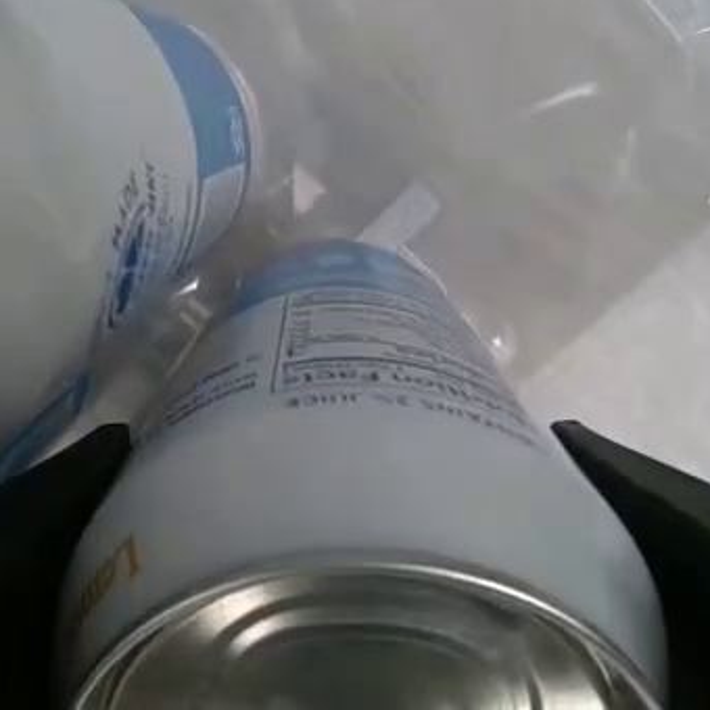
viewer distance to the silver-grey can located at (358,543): 55 mm
